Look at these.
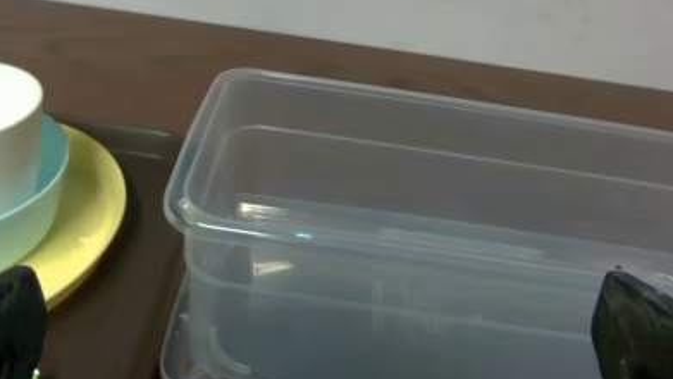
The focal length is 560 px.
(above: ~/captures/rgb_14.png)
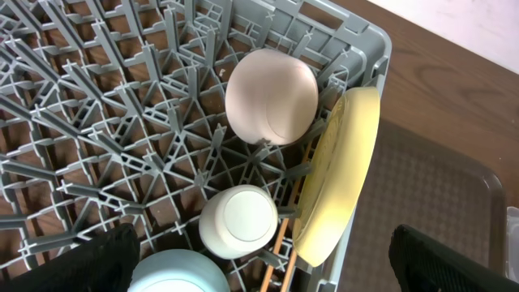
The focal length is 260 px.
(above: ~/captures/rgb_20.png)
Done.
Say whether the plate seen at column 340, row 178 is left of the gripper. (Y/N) N
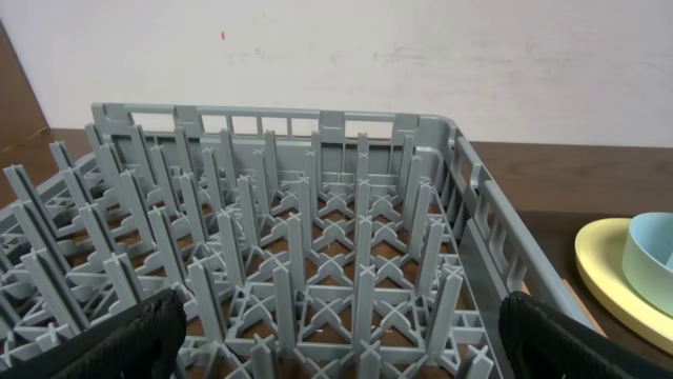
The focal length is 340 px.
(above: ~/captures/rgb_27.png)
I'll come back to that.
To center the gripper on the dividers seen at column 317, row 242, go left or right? left
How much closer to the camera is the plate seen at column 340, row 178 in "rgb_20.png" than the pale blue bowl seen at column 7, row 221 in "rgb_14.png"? 6.8 centimeters
